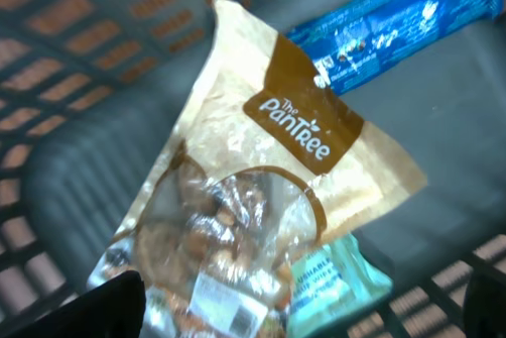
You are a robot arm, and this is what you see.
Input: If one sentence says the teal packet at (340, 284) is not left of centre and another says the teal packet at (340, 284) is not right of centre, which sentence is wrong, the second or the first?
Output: the second
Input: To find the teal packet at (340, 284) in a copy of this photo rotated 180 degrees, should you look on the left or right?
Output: left
